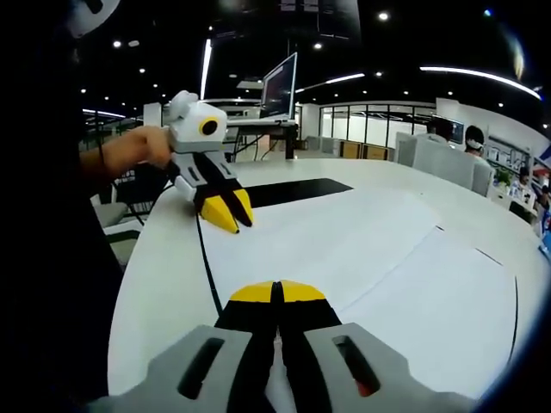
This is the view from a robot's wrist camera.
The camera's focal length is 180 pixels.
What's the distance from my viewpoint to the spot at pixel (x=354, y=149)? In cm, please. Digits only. 504.8
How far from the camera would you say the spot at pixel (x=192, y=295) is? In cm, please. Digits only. 11.5
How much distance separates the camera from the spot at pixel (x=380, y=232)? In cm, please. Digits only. 20.6
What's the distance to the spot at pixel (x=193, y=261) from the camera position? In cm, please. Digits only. 15.3
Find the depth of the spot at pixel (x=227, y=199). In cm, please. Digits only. 22.0
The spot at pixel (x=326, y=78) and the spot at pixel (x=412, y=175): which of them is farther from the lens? spot at pixel (x=326, y=78)
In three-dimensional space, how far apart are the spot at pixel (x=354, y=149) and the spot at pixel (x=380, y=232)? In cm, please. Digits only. 561.1
